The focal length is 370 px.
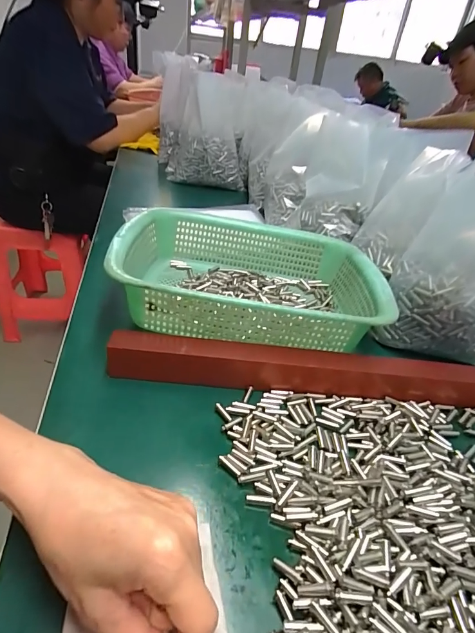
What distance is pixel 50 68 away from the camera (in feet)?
3.080

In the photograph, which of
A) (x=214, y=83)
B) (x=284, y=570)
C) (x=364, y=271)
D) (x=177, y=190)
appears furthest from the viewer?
(x=177, y=190)

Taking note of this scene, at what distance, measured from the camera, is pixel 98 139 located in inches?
40.77

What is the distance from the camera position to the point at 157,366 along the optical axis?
1.112 feet

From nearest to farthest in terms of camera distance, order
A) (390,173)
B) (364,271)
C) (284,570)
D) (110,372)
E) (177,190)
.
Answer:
(284,570), (110,372), (364,271), (390,173), (177,190)

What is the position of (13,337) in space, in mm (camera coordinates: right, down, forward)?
(-933, 87, 1522)

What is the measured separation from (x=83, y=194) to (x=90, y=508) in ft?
4.494

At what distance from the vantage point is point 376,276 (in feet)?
1.396

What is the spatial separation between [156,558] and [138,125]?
4.133 feet

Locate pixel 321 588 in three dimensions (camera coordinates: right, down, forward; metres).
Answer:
(0.049, 0.158, 0.213)

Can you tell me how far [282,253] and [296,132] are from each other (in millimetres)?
292

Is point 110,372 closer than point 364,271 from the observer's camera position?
Yes

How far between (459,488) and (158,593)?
23.5 cm

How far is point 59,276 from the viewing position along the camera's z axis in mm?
1701

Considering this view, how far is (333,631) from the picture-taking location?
198 millimetres

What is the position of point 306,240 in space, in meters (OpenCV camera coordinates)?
(0.098, -0.107, 0.519)

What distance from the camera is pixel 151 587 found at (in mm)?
165

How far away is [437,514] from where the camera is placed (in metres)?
0.259

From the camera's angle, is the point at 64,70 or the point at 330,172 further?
the point at 64,70

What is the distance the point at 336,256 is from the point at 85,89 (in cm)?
88.0

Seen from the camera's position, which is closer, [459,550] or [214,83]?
[459,550]

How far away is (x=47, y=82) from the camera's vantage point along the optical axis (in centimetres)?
97.3

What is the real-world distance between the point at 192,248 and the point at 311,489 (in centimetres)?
36.1
